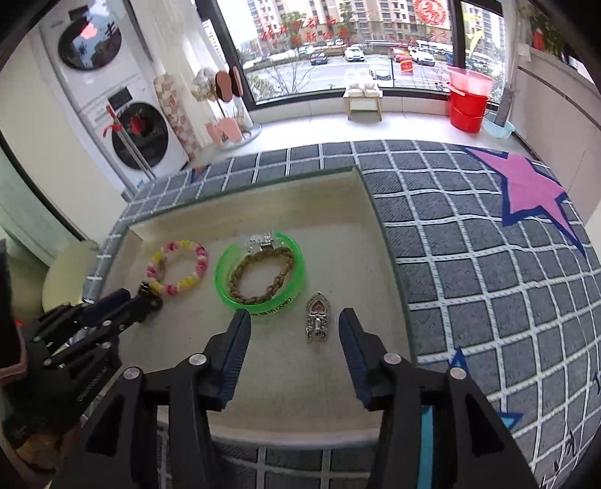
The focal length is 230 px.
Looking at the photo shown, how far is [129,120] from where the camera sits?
101.2 centimetres

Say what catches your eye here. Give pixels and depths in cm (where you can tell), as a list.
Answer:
- silver pendant (317, 318): 15.2 cm
- beige tray (375, 210): 16.8 cm
- smooth translucent green bangle (262, 276)

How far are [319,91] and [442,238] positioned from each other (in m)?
1.82

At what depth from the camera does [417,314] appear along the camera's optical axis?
14.6cm

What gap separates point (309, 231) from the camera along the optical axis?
0.21 meters

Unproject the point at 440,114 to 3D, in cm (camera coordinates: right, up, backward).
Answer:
(112.3, 105.3, -139.9)

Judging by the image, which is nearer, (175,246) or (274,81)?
(175,246)

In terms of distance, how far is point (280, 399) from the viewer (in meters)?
0.13

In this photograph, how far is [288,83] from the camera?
5.100 ft

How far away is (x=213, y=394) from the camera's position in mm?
59

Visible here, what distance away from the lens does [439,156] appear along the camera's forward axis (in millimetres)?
243

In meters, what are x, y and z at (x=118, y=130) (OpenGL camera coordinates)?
(-0.864, 0.566, -0.762)

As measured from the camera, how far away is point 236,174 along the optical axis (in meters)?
0.30

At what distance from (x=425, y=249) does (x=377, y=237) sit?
1.88 inches

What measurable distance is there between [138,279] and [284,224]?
18.3 centimetres

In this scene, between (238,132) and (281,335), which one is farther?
(238,132)

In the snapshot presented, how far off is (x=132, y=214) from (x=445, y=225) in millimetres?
445

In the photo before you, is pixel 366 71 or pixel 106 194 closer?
pixel 106 194
